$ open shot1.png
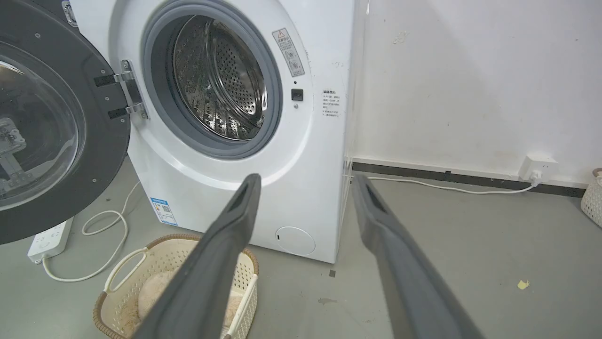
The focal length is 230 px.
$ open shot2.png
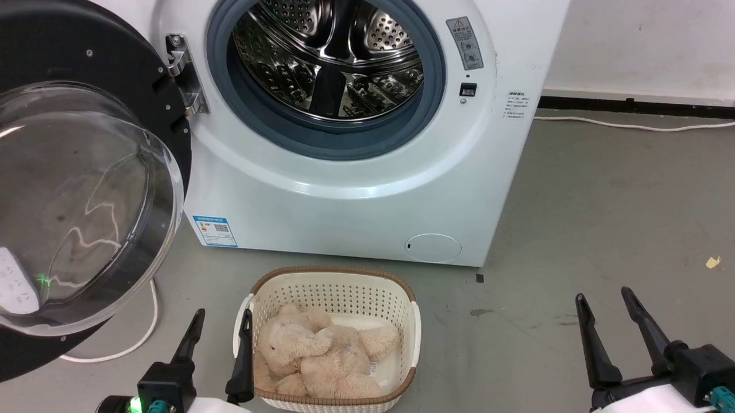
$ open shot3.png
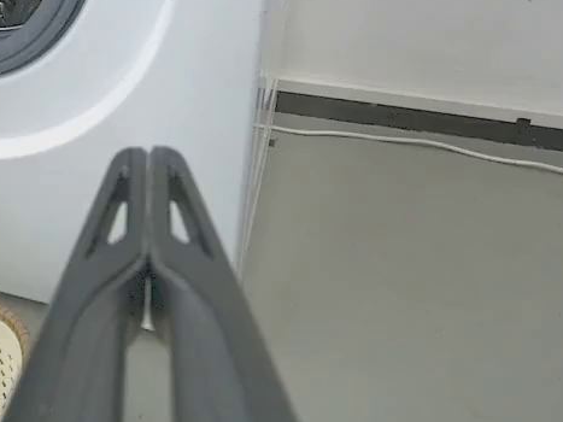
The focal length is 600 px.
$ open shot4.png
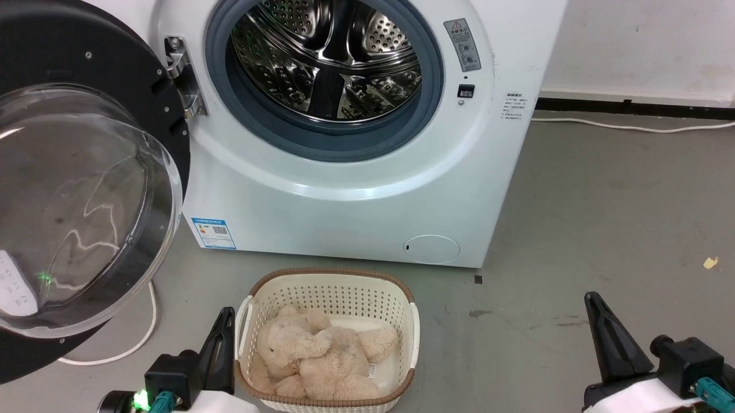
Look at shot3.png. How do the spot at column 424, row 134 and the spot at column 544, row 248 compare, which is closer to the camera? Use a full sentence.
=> In the comparison between the spot at column 424, row 134 and the spot at column 544, row 248, the closer to the camera is the spot at column 544, row 248.
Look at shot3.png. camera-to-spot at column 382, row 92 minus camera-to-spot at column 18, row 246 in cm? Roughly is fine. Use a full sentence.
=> The distance from the camera to the spot at column 382, row 92 exceeds that to the spot at column 18, row 246 by 43 cm.
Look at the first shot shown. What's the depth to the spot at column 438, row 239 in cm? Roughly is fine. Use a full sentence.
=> The spot at column 438, row 239 appears at a camera distance of 73 cm.
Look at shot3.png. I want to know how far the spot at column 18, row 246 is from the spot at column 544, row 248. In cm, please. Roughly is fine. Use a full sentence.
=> Measured in 3D, the distance from the spot at column 18, row 246 to the spot at column 544, row 248 is 69 cm.
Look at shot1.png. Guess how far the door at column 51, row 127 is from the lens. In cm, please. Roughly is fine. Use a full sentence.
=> In camera coordinates, the door at column 51, row 127 has a depth of 43 cm.
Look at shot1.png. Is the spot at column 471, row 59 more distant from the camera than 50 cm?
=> Yep
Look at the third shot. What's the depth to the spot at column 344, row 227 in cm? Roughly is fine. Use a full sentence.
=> The spot at column 344, row 227 lies at roughly 89 cm from the camera.
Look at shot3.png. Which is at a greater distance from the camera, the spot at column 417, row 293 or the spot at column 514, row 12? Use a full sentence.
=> Between the spot at column 514, row 12 and the spot at column 417, row 293, the one that lies farther from the camera is the spot at column 514, row 12.
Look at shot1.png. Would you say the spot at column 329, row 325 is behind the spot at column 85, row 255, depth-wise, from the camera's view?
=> Nope
